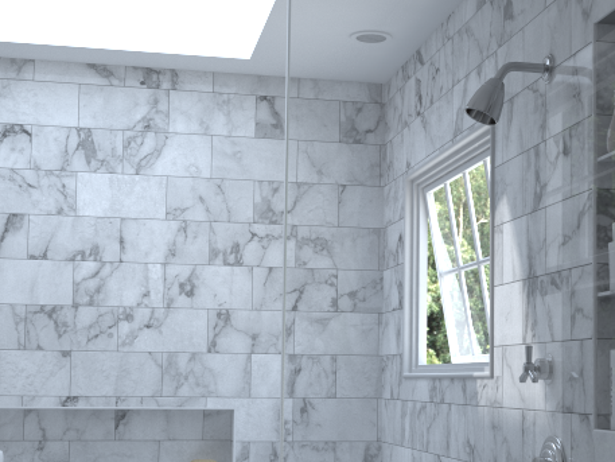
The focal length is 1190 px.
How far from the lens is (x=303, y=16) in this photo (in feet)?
22.9

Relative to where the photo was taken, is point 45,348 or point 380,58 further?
point 380,58

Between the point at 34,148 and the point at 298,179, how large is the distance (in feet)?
4.93

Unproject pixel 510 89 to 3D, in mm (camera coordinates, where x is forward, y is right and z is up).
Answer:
(6440, 1100, 764)

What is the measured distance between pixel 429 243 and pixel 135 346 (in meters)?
8.67

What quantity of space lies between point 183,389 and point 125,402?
0.31m

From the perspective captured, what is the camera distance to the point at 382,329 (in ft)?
22.2

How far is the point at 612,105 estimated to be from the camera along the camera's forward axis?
6073 mm

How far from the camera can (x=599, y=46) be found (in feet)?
20.4

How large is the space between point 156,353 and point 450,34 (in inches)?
99.6

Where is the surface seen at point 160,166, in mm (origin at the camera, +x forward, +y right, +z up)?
(6956, -837, 367)

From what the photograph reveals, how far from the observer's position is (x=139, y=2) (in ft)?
23.9

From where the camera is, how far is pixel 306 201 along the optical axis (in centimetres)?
706

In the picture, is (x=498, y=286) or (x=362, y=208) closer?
(x=498, y=286)

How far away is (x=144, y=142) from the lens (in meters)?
7.01

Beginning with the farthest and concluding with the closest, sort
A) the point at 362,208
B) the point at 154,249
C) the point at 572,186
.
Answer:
the point at 362,208, the point at 154,249, the point at 572,186

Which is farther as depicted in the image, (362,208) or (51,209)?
(362,208)

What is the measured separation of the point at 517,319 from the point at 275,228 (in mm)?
1772

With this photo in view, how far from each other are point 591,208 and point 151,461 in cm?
256

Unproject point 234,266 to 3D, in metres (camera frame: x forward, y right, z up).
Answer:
(6.73, -0.40, -0.20)

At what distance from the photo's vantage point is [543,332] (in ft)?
18.2

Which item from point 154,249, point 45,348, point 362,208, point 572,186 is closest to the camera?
point 572,186

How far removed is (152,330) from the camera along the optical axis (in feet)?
21.0
